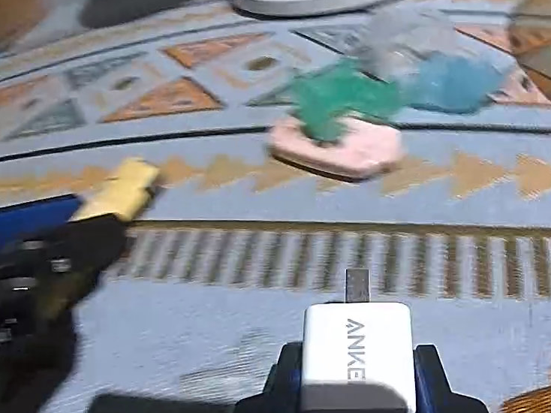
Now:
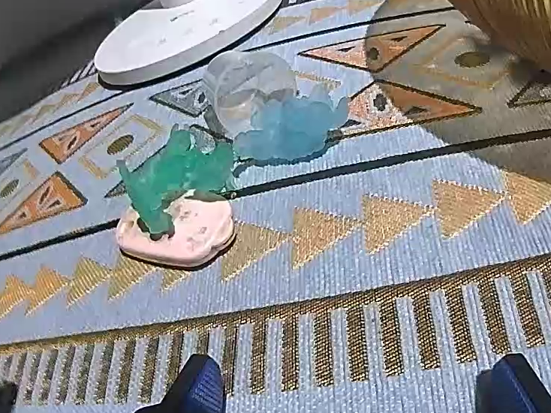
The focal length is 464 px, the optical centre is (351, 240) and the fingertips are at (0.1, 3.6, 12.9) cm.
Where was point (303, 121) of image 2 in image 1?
[468, 79]
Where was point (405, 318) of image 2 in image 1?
out of view
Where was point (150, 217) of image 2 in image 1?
[319, 125]
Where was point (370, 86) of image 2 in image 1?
[515, 68]
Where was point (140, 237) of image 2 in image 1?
[301, 142]
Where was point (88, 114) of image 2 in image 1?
[220, 33]
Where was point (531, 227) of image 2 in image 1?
out of view
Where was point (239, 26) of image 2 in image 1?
out of view
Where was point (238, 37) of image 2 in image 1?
out of view
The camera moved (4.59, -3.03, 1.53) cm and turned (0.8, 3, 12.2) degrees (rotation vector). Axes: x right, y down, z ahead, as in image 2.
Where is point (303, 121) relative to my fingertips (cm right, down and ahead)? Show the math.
Match in image 1: (468, 79)
Lens distortion: noticeable, but triangulation still works here
Without the rotation = (468, 79) rotated by (-0.8, -3, -12.2) degrees = (407, 70)
Shift in x = 407 - 303 = 104 px
Pixels from centre = 407 - 351 = 56 px
Depth = (focal length * move right - pixels from centre * move ahead) / shift = (464 * 4.59 - 56 * 1.53) / 104 = (2129.76 - 85.68) / 104 = 2044.08 / 104 = 19.7 cm
Right of the camera: about -2.1 cm
Down from the camera: about -5.2 cm
From the fingertips = (right, down, depth) - fingertips = (-2.1, -5.2, 19.7) - (0.1, 3.6, 12.9) = (-2.2, -8.8, 6.8) cm
Is that point where the fingertips would close? no
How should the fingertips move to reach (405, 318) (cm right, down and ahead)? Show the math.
Match in image 1: out of view, so can't triangulate
Depth: about 13.9 cm
Right of the camera = (x - centre x) * depth / focal length = (405 - 351) * 13.9 / 464 = 1.6 cm
Down from the camera = (y - centre y) * depth / focal length = (318 - 240) * 13.9 / 464 = 2.3 cm
From the fingertips = (right, down, depth) - fingertips = (1.6, 2.3, 13.9) - (0.1, 3.6, 12.9) = (1.5, -1.3, 1.0) cm
Is that point where the fingertips would close? maybe
